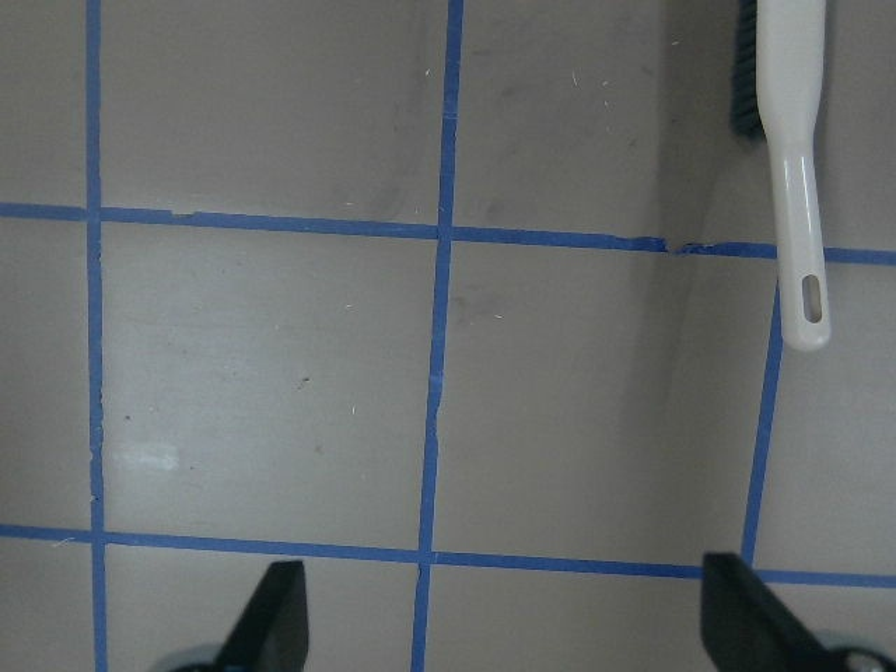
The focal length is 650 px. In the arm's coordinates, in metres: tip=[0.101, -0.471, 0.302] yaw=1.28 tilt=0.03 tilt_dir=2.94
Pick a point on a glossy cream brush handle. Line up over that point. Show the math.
Glossy cream brush handle: at (788, 24)
Going straight down, the gripper lands at: (472, 387)
Offset right in the picture: about 0.186 m
Offset up in the picture: about 0.219 m
Picture right, in the arm's axes = (cos(yaw), sin(yaw)) = (cos(1.28), sin(1.28)) = (0.287, 0.958)
Picture up, in the arm's axes = (-sin(yaw), cos(yaw)) = (-0.958, 0.287)
Move = offset right * picture right + offset up * picture up = 0.186 * (0.287, 0.958) + 0.219 * (-0.958, 0.287) = (-0.156, 0.241) m
New position = tip + move = (0.101, -0.471) + (-0.156, 0.241) = (-0.055, -0.230) m
Distance to move = sqrt((-0.156)^2 + 0.241^2) = 0.287 m
Lined up before the move (within 0.02 m)? 0.287 >= 0.02, so no
